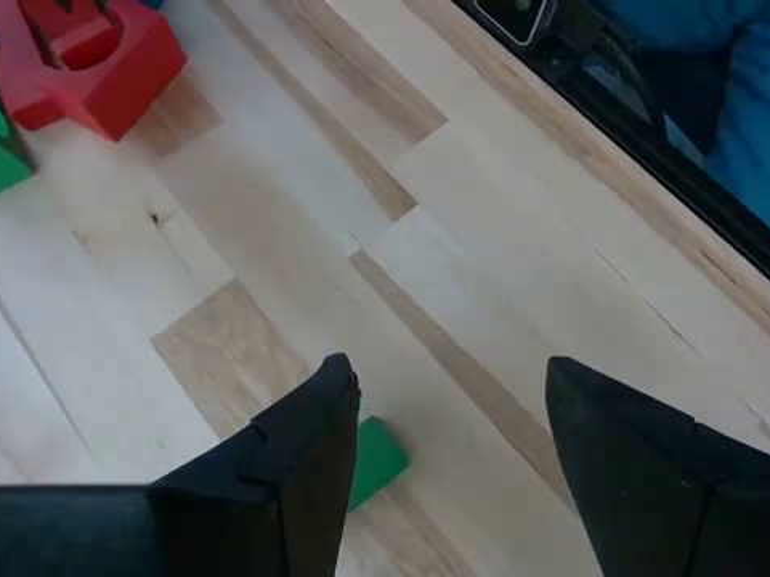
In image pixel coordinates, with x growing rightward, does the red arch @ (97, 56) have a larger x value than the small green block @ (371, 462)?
No.
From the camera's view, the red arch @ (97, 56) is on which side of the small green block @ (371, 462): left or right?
Left.
